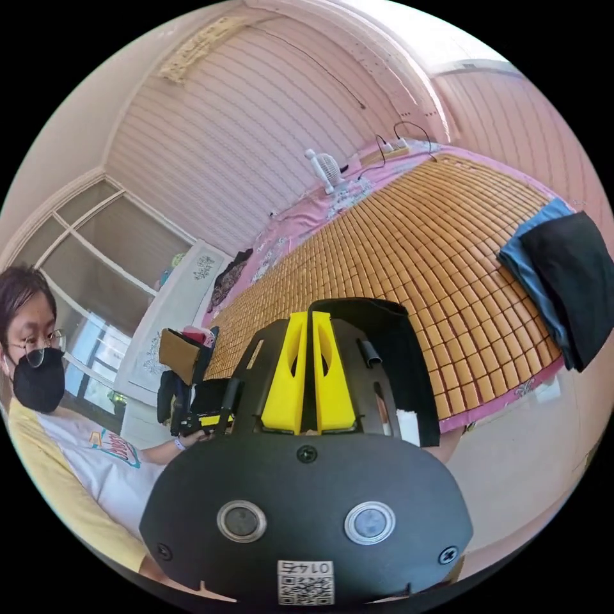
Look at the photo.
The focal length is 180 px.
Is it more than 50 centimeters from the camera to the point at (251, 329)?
yes
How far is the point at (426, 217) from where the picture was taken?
40.5 centimeters
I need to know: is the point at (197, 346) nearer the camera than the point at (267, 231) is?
yes
